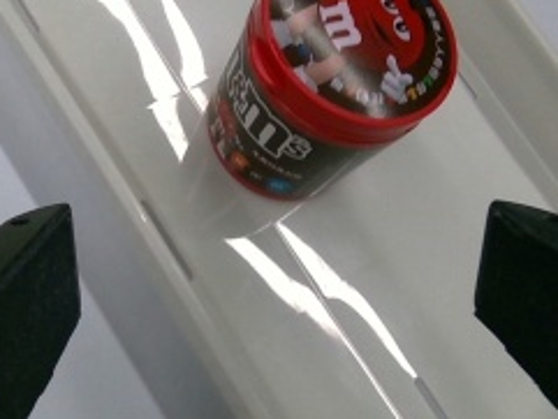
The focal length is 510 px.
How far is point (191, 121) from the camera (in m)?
0.209
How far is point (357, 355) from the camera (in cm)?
19.9
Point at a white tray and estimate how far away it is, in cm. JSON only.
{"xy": [348, 373], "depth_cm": 19.6}
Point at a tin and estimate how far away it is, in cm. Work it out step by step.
Position in the image: (336, 75)
Endpoints: (243, 33), (419, 121)
Apparent size = √((419 − 243)² + (121 − 33)²) = 197 px
True size ≈ 5.7 cm
Distance from the camera = focal length × true size ÷ apparent size = 510 × 5.7 ÷ 197 = 14.8 cm
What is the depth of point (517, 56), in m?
0.239
